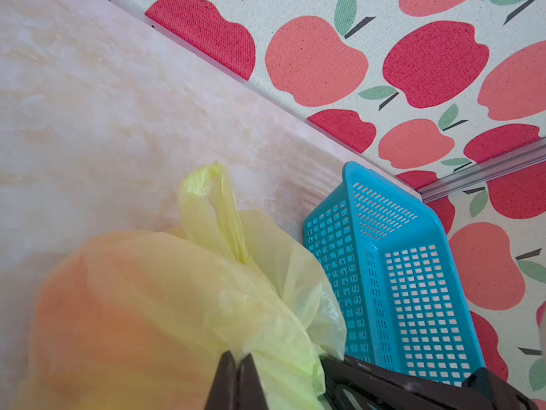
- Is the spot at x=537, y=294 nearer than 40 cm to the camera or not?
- no
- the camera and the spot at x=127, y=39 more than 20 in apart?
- no
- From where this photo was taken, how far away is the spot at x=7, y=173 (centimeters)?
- 21.0 cm
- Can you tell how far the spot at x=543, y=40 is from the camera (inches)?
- 20.3 in
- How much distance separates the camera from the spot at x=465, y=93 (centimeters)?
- 59.5 cm
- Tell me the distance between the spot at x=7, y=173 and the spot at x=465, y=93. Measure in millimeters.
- 704 mm
